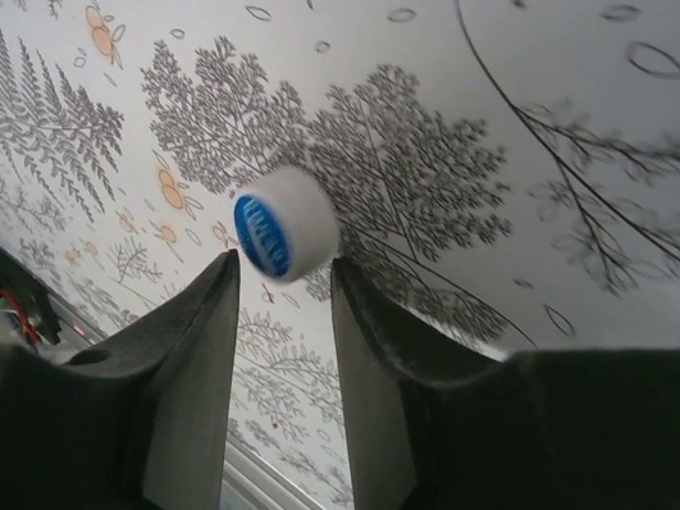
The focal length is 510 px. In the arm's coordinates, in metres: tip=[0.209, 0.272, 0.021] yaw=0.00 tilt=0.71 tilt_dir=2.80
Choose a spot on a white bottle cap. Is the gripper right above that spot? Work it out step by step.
White bottle cap: pixel (286, 238)
Going straight down, the gripper lands at: (286, 265)
Offset right in the image ≈ 0.005 m
Offset up in the image ≈ 0.017 m
Image right, in the arm's axes = (cos(yaw), sin(yaw)) = (cos(0.00), sin(0.00)) = (1.000, 0.000)
Image up, in the arm's axes = (-sin(yaw), cos(yaw)) = (0.000, 1.000)
Move = offset right * image right + offset up * image up = 0.005 * (1.000, 0.000) + 0.017 * (0.000, 1.000) = (0.005, 0.017) m
Target = tip + move = (0.209, 0.272) + (0.005, 0.017) = (0.214, 0.289) m
Distance to move = sqrt(0.005^2 + 0.017^2) = 0.018 m
Lined up (within 0.02 m)? 0.018 < 0.02, so yes
